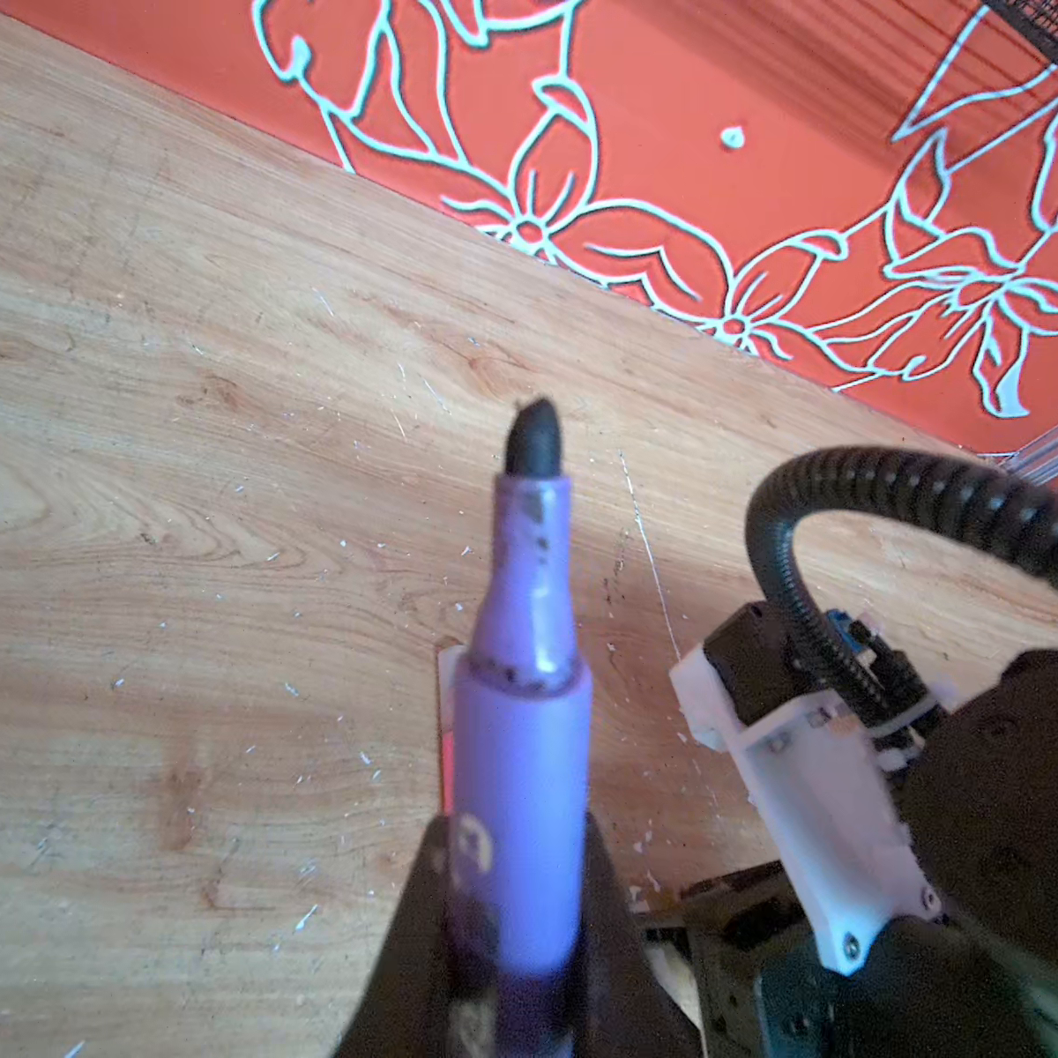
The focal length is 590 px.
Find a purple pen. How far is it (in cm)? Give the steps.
Location: (521, 681)
Opposite edges: (453, 723), (589, 730)
Size in pixels = √((589 − 453)² + (730 − 723)²) = 136 px
True size ≈ 1.5 cm
Depth = focal length × true size ÷ size in pixels = 590 × 1.5 ÷ 136 = 6.5 cm
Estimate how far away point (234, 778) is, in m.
0.220
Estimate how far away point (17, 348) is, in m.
0.273
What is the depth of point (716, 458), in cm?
46.6
